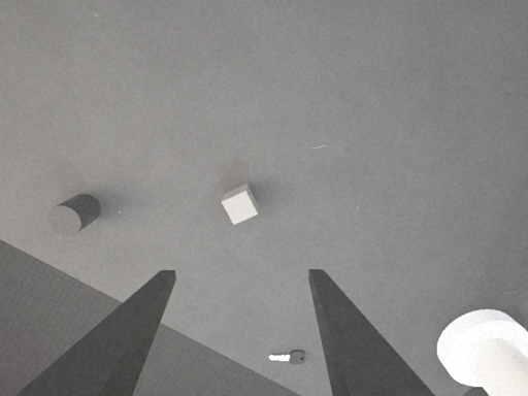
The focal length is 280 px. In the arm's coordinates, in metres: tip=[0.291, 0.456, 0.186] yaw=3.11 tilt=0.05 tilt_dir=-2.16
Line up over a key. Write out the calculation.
Key: at (291, 357)
Going straight down, the gripper lands at: (247, 202)
Gap right in the picture ≈ 0.044 m
Gap up in the picture ≈ -0.190 m
Picture right, in the arm's axes = (cos(yaw), sin(yaw)) = (cos(3.11), sin(3.11)) = (-1.000, 0.032)
Picture up, in the arm's axes = (-sin(yaw), cos(yaw)) = (-0.032, -1.000)
Move = gap right · picture right + gap up · picture up = 0.044 · (-1.000, 0.032) + (-0.190) · (-0.032, -1.000) = (-0.038, 0.191) m
Target = tip + move = (0.291, 0.456) + (-0.038, 0.191) = (0.253, 0.647) m
Length of the move = √((-0.038)² + 0.191²) = 0.195 m
Lined up before the move (within 0.02 m)? 0.195 ≥ 0.02, so no
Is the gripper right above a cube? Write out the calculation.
Cube: at (240, 204)
Going straight down, the gripper lands at: (247, 202)
Gap right in the picture ≈ -0.006 m
Gap up in the picture ≈ -0.001 m
Picture right, in the arm's axes = (cos(yaw), sin(yaw)) = (cos(3.11), sin(3.11)) = (-1.000, 0.032)
Picture up, in the arm's axes = (-sin(yaw), cos(yaw)) = (-0.032, -1.000)
Move = gap right · picture right + gap up · picture up = -0.006 · (-1.000, 0.032) + (-0.001) · (-0.032, -1.000) = (0.006, 0.001) m
Target = tip + move = (0.291, 0.456) + (0.006, 0.001) = (0.297, 0.457) m
Length of the move = √(0.006² + 0.001²) = 0.006 m
Lined up (within 0.02 m)? 0.006 < 0.02, so yes
